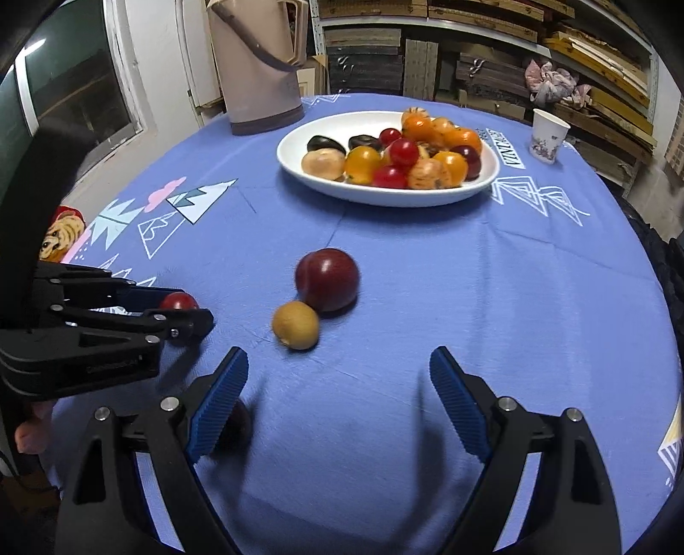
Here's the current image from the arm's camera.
* **point (278,448) range from camera:** 4.7 inches
* **point (144,324) range from camera:** 4.1 inches
* **point (131,347) range from camera:** 3.2 inches
* **point (412,356) range from camera:** 5.9 inches
